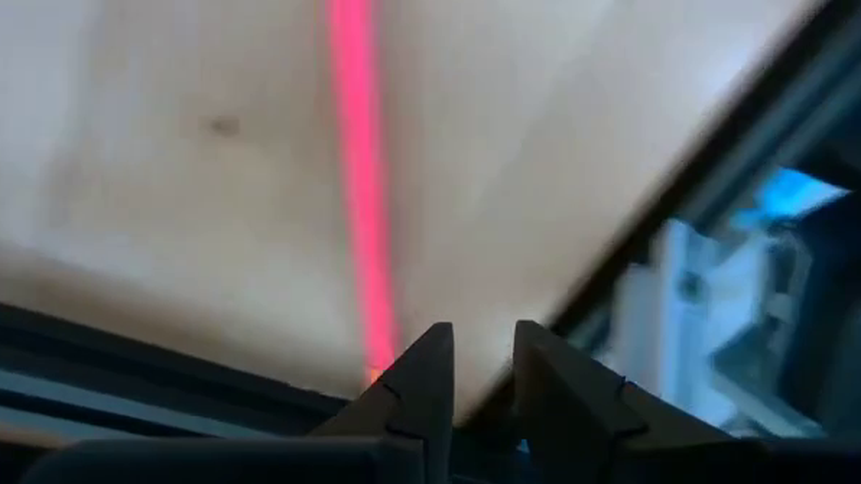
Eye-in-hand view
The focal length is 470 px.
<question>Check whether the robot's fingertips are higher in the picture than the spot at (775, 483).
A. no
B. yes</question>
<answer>B</answer>
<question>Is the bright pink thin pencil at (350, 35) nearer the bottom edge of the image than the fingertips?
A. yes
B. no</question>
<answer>B</answer>
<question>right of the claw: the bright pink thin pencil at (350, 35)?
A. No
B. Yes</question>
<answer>A</answer>
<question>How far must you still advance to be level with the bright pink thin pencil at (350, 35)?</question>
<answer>1.9cm</answer>
